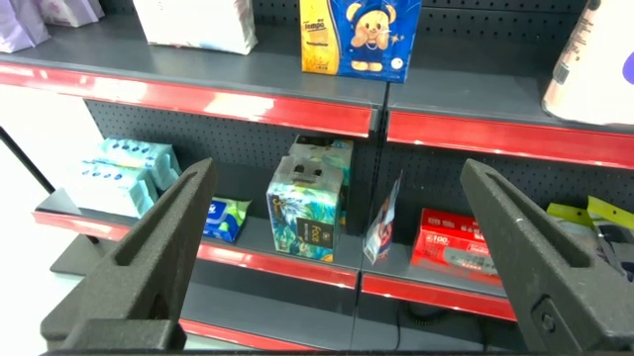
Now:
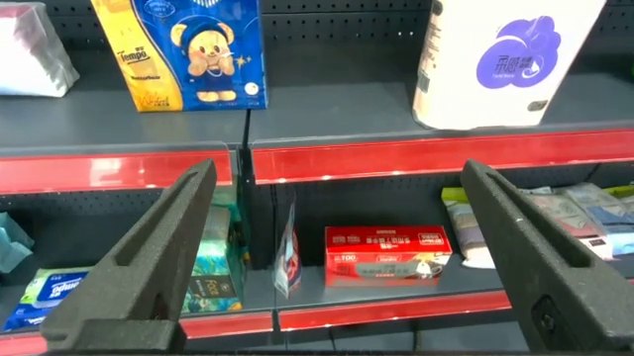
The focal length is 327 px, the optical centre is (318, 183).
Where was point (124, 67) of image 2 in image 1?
[304, 34]
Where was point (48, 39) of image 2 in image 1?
[248, 10]
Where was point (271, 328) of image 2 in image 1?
[353, 287]
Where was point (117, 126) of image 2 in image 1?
[287, 78]
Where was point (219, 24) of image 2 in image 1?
[387, 5]
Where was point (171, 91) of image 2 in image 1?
[333, 57]
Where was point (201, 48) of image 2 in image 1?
[366, 25]
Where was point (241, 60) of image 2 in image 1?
[395, 38]
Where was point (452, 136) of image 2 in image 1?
[580, 129]
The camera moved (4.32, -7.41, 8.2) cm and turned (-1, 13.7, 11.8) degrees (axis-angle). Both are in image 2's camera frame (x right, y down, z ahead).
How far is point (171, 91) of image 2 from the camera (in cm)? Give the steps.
Same point in image 1: (333, 57)
Lens distortion: small
With the camera's turn undone = (333, 57) rotated by (1, -13.7, -11.8) degrees = (226, 55)
Disparity in x = 226 - 171 = 55 px
Pixels from centre = 226 - 318 = -92 px
Depth = (focal length · move right - pixels from centre · move ahead) / disparity = (327 · 4.32 - (-92) · 8.2) / 55 = (1412.64 - (-754.4)) / 55 = 2167.04 / 55 = 39.4 cm
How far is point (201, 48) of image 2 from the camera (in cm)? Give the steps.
Same point in image 1: (366, 25)
Lens distortion: small
With the camera's turn undone = (366, 25) rotated by (1, -13.7, -11.8) degrees = (254, 19)
Disparity in x = 254 - 201 = 53 px
Pixels from centre = 254 - 318 = -64 px
Depth = (focal length · move right - pixels from centre · move ahead) / disparity = (327 · 4.32 - (-64) · 8.2) / 53 = (1412.64 - (-524.8)) / 53 = 1937.44 / 53 = 36.6 cm
